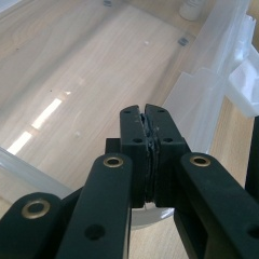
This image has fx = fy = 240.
### What's the z-distance of the latch at (248, 81) from the camera? Measure in millimetres. Leave out the unit.
197

### Which is farther from the spot the photo was taken from, the spot at pixel (95, 55) or the spot at pixel (95, 177)?
spot at pixel (95, 55)

### What's the spatial distance between the spot at pixel (95, 55) and the latch at (248, 81)? Measure in millimetres. Leave out the unit.
160

### For the log: distance between the spot at pixel (146, 145) and the spot at pixel (157, 78)? Measure in millimetres. Leave out the unit.
196

